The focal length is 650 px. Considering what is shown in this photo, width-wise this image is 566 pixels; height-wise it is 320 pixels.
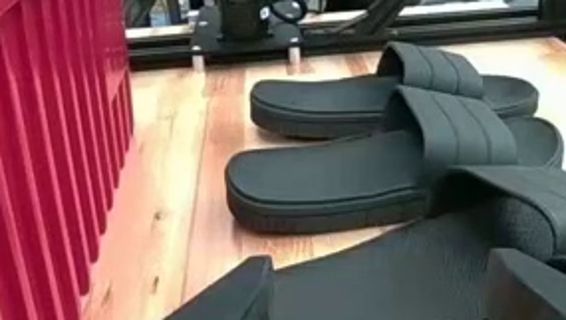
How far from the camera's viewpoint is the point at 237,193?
0.427 metres

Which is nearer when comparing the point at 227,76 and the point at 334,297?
the point at 334,297

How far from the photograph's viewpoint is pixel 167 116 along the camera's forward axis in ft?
2.086

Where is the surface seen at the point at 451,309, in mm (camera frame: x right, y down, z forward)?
(84, 74, 313)

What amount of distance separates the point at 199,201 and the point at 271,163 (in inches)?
2.53

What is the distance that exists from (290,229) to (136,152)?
20.4cm

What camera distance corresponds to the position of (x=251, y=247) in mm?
417

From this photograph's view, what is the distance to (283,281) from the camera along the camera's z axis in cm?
34.3

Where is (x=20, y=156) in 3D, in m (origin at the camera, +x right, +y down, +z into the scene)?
(-0.100, -0.001, 0.253)

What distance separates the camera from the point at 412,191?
0.414 meters

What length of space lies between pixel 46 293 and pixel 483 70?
20.68 inches

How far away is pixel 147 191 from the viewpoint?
498 mm

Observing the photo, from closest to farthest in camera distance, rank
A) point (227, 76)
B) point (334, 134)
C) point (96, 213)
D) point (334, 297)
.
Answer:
1. point (334, 297)
2. point (96, 213)
3. point (334, 134)
4. point (227, 76)

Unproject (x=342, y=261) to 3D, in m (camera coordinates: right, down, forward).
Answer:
(0.034, 0.057, 0.357)

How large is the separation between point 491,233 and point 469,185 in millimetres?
36

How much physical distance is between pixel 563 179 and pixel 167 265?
241mm

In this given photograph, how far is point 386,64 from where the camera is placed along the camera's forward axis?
58.4cm

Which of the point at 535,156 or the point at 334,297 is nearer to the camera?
the point at 334,297

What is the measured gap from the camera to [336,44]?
0.768 meters

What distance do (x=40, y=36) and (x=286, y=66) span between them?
46.8cm

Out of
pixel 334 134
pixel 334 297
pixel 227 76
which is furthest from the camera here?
pixel 227 76

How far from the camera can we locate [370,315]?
31.6 cm
